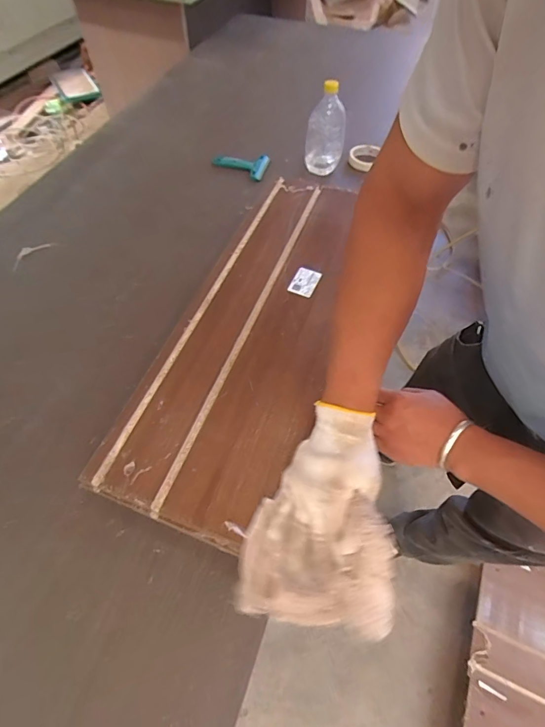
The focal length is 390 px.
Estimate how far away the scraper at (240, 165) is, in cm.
101.5
